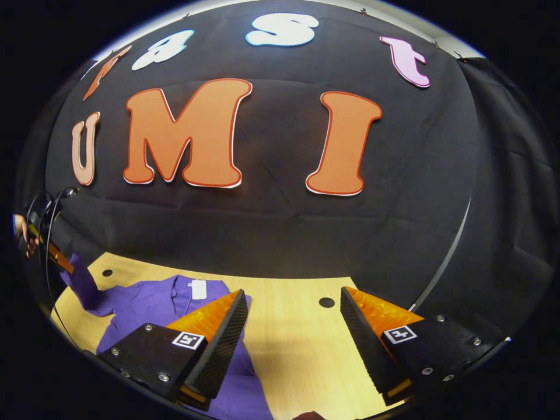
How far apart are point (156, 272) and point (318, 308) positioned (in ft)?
1.982

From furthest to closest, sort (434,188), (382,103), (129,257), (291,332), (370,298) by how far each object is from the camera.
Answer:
1. (129,257)
2. (434,188)
3. (291,332)
4. (382,103)
5. (370,298)

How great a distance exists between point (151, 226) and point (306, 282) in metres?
0.581

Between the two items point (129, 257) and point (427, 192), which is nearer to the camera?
point (427, 192)

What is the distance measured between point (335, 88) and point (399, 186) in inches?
13.78

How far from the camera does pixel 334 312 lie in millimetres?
476

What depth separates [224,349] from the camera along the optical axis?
7.4cm

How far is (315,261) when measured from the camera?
597mm

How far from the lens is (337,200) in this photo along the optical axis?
478 mm

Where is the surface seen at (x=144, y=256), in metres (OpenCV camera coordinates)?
(-0.527, 0.200, 0.564)

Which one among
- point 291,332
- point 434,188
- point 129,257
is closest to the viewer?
point 291,332

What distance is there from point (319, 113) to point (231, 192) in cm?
30.0

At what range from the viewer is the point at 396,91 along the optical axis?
0.324 metres

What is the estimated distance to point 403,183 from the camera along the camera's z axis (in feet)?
1.495

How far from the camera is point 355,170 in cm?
43.4

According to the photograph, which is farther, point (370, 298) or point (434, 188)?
point (434, 188)

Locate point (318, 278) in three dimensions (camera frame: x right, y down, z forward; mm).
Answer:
(144, 296, 659)

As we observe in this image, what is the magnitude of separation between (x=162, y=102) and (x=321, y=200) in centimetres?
50.2

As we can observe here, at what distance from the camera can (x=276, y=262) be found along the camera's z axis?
0.594 metres

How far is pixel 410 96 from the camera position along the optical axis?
0.325 meters

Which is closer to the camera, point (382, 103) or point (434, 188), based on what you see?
point (382, 103)

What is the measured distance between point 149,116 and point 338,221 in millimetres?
611

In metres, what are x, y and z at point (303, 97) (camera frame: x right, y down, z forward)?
(0.050, -0.286, 0.344)
